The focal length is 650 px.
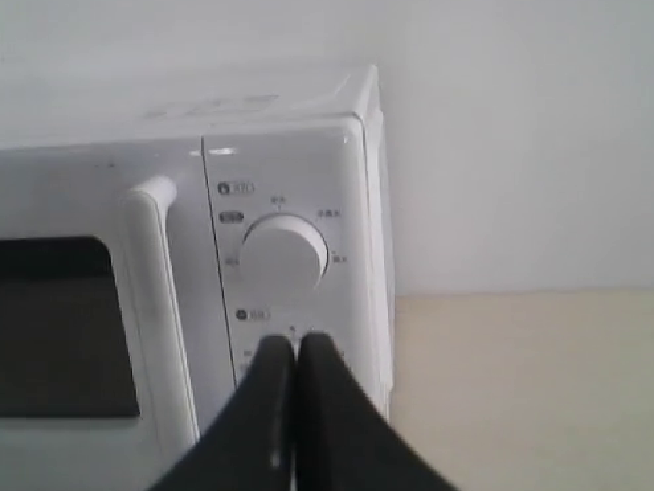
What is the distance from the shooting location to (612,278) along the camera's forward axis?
68.5cm

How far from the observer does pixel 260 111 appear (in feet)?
1.233

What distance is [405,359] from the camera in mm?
599

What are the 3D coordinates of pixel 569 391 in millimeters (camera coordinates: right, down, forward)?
(191, 114, 535)

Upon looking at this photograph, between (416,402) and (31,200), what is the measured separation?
0.333 metres

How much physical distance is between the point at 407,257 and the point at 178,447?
0.391 m

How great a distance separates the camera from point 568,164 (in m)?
0.642

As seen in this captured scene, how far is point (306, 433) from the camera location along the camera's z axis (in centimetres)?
9.6

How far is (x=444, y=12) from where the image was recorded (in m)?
0.600

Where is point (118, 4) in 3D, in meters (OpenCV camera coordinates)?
(-0.207, -0.240, 0.632)

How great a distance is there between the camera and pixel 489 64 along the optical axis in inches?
24.14

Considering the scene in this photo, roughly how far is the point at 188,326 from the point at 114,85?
0.391 m

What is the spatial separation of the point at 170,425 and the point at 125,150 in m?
0.150

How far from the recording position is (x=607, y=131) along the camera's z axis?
626 mm

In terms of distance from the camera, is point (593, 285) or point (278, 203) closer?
point (278, 203)

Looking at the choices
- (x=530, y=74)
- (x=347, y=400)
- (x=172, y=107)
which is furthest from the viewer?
(x=530, y=74)

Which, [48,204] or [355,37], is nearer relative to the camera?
[48,204]

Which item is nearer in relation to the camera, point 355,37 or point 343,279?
point 343,279

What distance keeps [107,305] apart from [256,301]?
88 mm

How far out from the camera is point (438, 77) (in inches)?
24.54

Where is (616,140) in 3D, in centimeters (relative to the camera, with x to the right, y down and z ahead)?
(27.3, -9.9, 62.9)

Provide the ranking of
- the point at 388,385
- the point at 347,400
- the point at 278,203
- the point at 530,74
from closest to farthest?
the point at 347,400, the point at 278,203, the point at 388,385, the point at 530,74

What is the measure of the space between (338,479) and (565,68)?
60.6 cm
